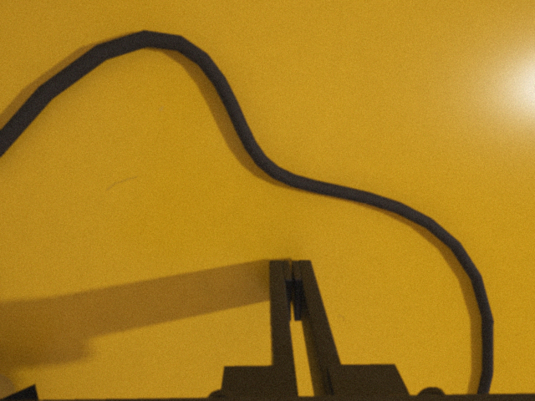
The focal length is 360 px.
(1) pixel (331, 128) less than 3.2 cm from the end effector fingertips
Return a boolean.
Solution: False
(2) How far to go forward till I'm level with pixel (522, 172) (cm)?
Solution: About 2.1 cm
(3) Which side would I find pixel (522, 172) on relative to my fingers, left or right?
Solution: Right
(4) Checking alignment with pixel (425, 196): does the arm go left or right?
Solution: Right
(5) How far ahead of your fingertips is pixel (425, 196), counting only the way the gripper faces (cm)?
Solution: About 1.3 cm
